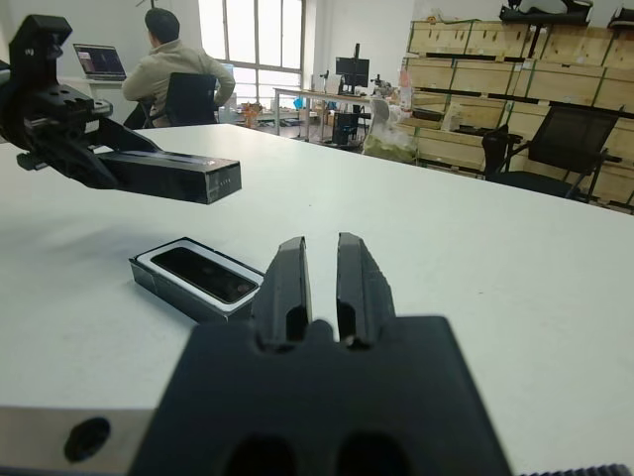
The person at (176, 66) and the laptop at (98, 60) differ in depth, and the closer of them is the person.
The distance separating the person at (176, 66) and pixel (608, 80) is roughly 2.84 meters.
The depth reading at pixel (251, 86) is 4.16 meters.
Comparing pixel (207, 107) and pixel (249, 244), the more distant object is pixel (207, 107).
